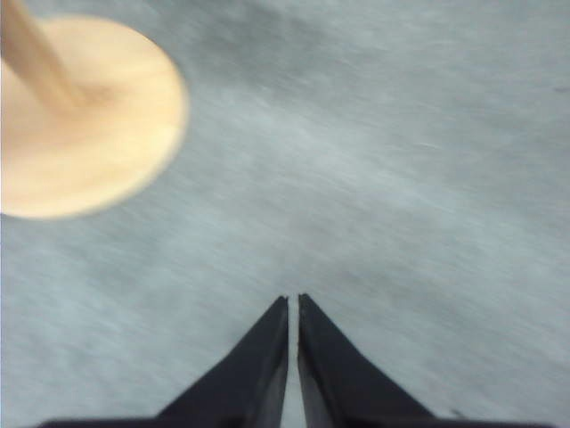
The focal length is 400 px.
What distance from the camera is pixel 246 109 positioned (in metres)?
0.279

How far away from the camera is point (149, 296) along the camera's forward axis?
0.743 feet

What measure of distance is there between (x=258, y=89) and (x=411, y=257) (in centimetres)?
15.5

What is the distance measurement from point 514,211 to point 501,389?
0.110 metres

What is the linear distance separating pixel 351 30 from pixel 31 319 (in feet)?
0.943

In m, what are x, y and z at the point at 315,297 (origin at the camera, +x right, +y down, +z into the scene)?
(0.013, 0.049, 0.233)

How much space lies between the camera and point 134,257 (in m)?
0.234

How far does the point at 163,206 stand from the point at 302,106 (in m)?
0.117

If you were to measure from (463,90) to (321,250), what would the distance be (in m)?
0.166

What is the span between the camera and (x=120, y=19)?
300 mm

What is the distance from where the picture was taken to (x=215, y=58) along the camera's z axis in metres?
0.293

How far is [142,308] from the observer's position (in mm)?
224

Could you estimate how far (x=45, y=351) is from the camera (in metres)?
0.212

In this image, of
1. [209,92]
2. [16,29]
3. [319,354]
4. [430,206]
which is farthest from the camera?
[209,92]

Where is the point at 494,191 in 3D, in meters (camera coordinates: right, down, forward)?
(0.134, -0.014, 0.269)

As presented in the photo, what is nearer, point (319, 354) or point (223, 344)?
point (319, 354)

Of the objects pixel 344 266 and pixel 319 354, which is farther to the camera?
pixel 344 266

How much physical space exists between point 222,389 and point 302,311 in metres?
0.043

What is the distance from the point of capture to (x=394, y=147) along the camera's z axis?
0.905 ft

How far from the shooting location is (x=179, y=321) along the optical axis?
0.223 m

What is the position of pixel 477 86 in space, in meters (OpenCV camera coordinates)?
(0.138, -0.094, 0.301)

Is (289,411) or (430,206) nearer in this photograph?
(289,411)

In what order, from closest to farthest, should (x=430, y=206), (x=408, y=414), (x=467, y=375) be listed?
(x=408, y=414)
(x=467, y=375)
(x=430, y=206)
